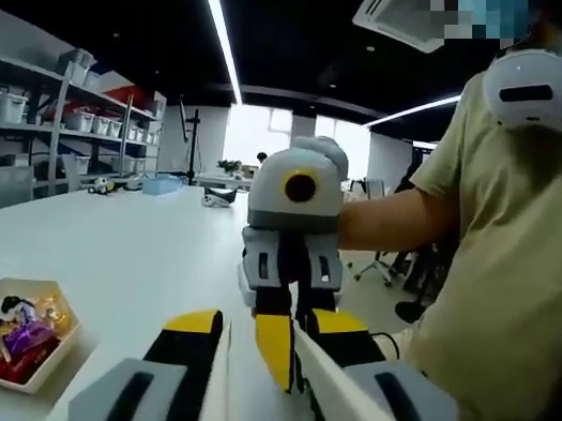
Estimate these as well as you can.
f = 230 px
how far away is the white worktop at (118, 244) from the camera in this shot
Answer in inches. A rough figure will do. 17 in from the camera.
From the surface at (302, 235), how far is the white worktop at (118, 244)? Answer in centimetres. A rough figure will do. Roughly 47 cm in a straight line.
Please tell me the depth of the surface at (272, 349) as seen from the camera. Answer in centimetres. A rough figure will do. 12 cm.
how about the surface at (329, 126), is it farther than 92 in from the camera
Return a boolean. True
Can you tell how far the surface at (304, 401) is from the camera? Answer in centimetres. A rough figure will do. About 16 cm from the camera.
